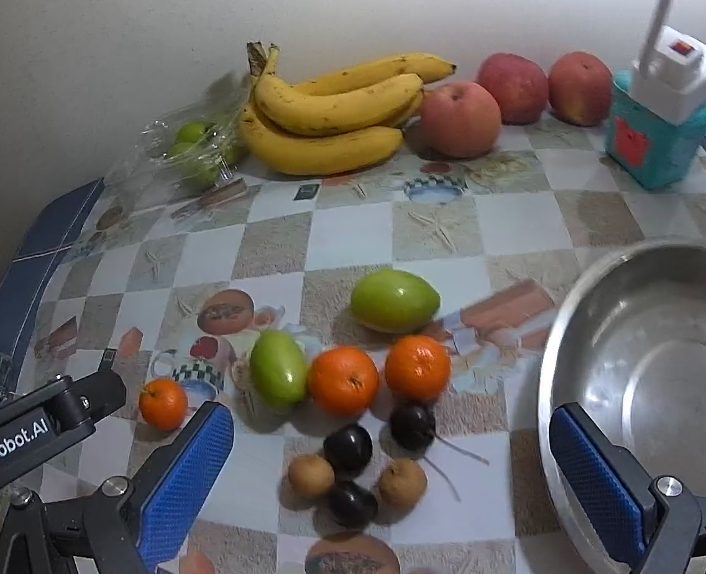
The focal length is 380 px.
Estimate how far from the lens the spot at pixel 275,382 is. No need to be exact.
~208 mm
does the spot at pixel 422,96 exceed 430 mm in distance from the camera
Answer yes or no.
No
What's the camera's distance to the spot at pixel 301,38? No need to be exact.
~371 mm
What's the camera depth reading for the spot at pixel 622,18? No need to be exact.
~279 mm
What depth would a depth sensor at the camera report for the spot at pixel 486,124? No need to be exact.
~285 mm
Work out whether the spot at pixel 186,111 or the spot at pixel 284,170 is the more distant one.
The spot at pixel 186,111
